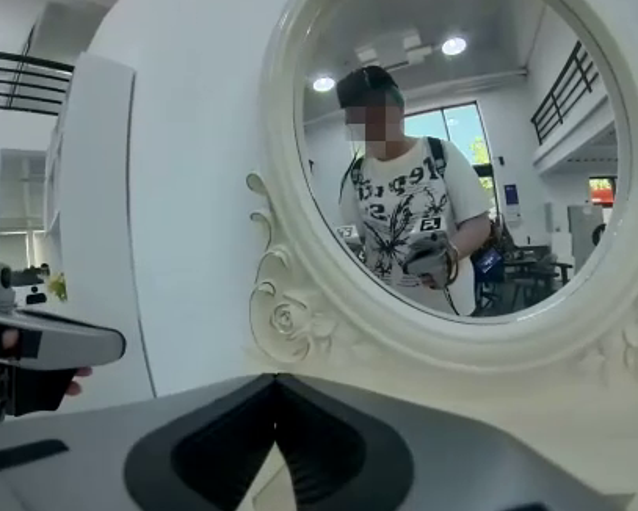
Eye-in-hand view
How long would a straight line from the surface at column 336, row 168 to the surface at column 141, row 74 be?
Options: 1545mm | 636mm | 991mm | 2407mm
991mm
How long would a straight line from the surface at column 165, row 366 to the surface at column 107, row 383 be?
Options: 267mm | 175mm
267mm
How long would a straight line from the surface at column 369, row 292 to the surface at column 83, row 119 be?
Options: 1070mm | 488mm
1070mm
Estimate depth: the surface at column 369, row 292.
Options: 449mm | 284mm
284mm
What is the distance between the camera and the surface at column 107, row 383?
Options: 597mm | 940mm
597mm
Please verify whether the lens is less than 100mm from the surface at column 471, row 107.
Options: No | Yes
No
